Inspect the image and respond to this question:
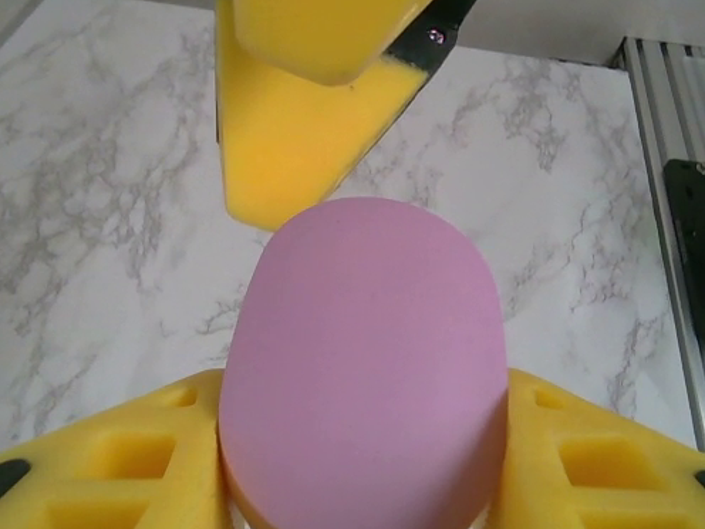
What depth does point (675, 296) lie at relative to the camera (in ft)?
1.517

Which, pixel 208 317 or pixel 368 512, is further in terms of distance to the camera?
pixel 208 317

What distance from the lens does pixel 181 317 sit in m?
0.432

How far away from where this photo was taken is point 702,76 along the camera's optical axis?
2.061 ft

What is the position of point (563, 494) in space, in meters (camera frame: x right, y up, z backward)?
(0.021, -0.023, -0.056)

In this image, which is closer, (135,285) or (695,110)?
(135,285)

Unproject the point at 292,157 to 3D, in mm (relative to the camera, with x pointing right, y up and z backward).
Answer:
(-13, 24, -123)

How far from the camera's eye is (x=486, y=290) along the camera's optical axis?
0.083 meters

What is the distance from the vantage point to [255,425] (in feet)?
0.219

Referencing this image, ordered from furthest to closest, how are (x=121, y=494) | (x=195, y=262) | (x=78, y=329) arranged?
(x=195, y=262) > (x=78, y=329) > (x=121, y=494)

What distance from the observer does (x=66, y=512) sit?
5.5 centimetres

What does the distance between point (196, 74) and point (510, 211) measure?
14.20 inches

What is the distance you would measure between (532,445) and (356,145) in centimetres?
8.3

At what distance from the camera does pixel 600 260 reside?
0.480m

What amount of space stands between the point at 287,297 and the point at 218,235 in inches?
16.31

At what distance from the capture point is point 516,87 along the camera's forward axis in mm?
604

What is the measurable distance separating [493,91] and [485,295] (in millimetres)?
567

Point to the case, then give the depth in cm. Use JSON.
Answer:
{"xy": [361, 366], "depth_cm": 7.0}
